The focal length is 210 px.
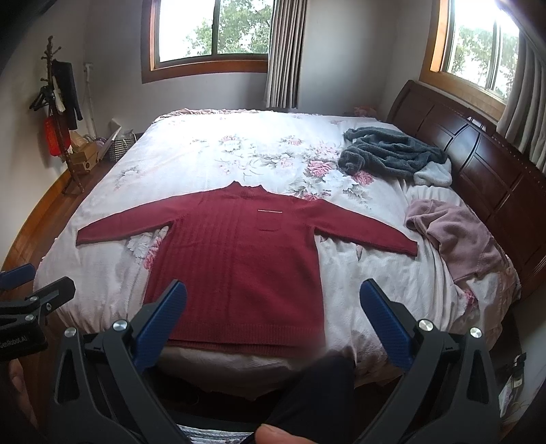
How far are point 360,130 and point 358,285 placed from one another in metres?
0.98

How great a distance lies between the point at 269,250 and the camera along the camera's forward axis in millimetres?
591

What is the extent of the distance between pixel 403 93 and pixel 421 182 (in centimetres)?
106.4

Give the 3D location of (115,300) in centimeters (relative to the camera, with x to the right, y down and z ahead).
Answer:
(-43.0, 20.5, 41.6)

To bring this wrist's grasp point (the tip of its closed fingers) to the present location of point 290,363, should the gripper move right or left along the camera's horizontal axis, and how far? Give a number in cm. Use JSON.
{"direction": "right", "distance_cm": 3.5}

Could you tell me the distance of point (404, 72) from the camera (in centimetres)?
124.7

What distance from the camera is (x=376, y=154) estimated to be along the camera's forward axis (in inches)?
36.56

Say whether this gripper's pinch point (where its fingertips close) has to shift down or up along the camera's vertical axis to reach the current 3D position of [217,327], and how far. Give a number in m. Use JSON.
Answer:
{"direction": "down", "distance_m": 0.196}

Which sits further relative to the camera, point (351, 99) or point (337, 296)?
point (351, 99)

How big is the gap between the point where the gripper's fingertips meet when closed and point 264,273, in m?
0.42

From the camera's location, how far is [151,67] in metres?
1.42

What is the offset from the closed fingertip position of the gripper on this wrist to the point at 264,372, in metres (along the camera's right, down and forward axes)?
(-0.022, 0.298, 0.257)

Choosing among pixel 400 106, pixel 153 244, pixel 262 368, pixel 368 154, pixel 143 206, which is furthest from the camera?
pixel 400 106

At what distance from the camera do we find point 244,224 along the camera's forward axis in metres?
0.65

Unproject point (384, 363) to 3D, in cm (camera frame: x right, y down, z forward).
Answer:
(29.0, 36.4, 40.1)

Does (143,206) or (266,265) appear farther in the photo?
(143,206)

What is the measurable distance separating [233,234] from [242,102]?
177.7 cm

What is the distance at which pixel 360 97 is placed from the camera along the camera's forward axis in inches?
68.47

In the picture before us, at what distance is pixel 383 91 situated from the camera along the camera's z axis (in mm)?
1663

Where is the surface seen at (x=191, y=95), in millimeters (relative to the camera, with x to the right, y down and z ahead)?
(-855, -1326, 1735)

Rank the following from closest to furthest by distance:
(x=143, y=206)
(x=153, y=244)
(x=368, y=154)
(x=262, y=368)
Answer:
1. (x=262, y=368)
2. (x=153, y=244)
3. (x=143, y=206)
4. (x=368, y=154)

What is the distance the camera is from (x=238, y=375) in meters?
0.39

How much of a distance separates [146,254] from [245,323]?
0.35 m

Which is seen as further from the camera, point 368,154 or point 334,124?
point 334,124

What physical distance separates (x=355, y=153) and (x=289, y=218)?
0.51 metres

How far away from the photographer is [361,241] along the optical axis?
0.63m

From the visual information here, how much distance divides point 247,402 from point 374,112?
237.4 cm
